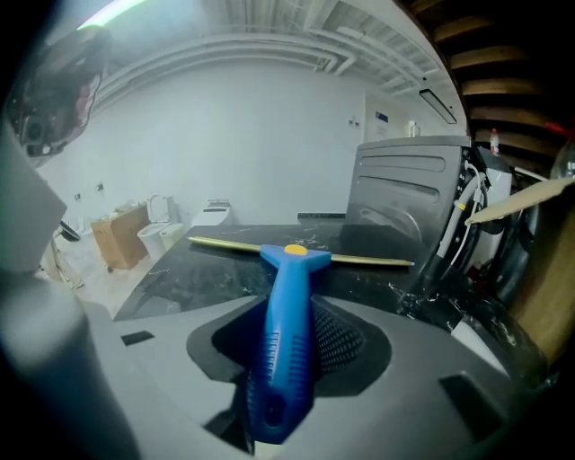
[request] From this vantage point, how far off is the blade located at (x=364, y=260)? Answer in cm.
[reply] 17.4
[request] Estimate the depth separation of the spot at (x=252, y=112) relative to the ribbed metal appliance located at (x=409, y=180). Answer in cm.
[reply] 102.3
[request] quick check: the spot at (x=229, y=165) or the spot at (x=302, y=241) closer to cam?
[reply] spot at (x=302, y=241)
[request] Am I right that the spot at (x=396, y=179) is closer to the camera than the spot at (x=246, y=252), or not?
[reply] no
